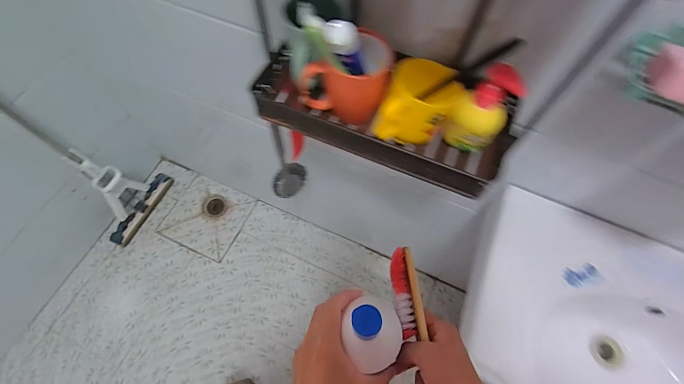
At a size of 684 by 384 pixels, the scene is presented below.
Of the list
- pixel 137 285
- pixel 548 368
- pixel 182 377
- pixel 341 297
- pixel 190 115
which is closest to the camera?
pixel 341 297

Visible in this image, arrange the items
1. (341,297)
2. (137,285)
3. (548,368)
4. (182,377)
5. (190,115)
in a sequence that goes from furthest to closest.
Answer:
1. (190,115)
2. (137,285)
3. (182,377)
4. (548,368)
5. (341,297)

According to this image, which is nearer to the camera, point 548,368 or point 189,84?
point 548,368

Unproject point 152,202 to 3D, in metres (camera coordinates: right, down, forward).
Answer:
(-0.805, 0.042, 1.425)

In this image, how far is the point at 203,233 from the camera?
1.401 m

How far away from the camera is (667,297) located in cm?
58.2

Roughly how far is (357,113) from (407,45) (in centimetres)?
15.2

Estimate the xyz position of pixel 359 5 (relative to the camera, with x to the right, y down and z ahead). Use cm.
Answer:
(2.4, -26.1, 47.0)

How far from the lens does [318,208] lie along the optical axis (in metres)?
1.382

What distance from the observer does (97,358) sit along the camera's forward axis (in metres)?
1.194

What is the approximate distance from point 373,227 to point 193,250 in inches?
29.04

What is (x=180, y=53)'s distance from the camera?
131.1 centimetres

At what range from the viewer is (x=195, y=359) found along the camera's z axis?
1.197m

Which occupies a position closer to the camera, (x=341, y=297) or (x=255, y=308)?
(x=341, y=297)

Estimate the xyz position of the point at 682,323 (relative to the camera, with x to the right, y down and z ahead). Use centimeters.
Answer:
(58.1, 22.5, 57.4)

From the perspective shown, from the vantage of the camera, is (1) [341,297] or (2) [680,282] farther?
(2) [680,282]

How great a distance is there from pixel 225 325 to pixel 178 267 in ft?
1.015

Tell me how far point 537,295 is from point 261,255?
102.4cm

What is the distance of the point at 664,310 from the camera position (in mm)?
586

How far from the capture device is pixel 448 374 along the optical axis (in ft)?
1.029

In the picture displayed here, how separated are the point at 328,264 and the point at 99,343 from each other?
87.1 centimetres

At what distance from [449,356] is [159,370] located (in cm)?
123.4

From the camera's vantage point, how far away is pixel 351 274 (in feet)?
4.370
